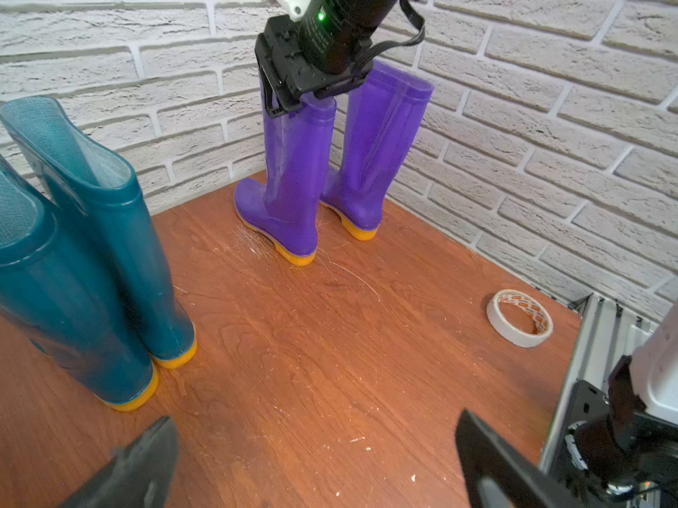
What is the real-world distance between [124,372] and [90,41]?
430mm

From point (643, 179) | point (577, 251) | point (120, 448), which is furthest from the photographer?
point (577, 251)

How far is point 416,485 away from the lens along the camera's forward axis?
323 mm

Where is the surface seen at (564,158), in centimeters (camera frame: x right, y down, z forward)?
(37.8, -15.1, 51.5)

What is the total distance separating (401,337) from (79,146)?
43.1cm

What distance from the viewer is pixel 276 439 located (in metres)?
0.326

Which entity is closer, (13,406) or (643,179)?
(13,406)

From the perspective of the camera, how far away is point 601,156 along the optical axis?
488 mm

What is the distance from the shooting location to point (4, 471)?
0.263 metres

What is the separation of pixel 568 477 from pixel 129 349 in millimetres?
516

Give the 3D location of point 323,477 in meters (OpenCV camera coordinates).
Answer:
(-0.019, 0.233, 0.311)

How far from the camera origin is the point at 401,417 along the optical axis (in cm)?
36.9

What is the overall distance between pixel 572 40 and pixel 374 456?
60.6 cm

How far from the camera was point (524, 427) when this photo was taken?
0.389m

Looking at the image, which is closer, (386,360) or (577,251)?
(386,360)

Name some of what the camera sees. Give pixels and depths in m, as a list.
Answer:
- tape roll (519, 319): 0.511 m

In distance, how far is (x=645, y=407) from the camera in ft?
0.952

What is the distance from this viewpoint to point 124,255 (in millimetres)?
221
